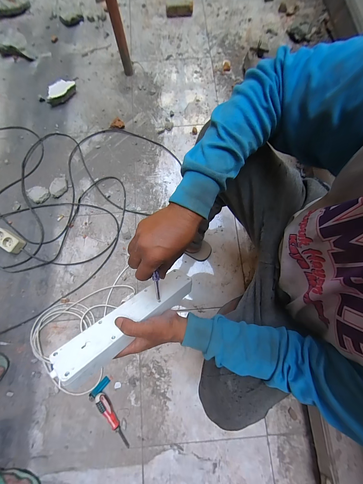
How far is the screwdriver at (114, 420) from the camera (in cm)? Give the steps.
Edges: (100, 392), (128, 448)
True span across the view ≈ 19.5 cm
Span in pixels = √((128 - 100)² + (448 - 392)²) = 63 px
Focal length ≈ 200 px
Distance = focal length × true span / span in pixels = 200 × 19.5 / 63 = 61.9 cm
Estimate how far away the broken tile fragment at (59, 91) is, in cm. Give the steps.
Edges: (46, 101), (75, 83)
True span across the view ≈ 15.6 cm
Span in pixels = √((75 - 46)² + (101 - 83)²) = 34 px
Distance = focal length × true span / span in pixels = 200 × 15.6 / 34 = 91.8 cm
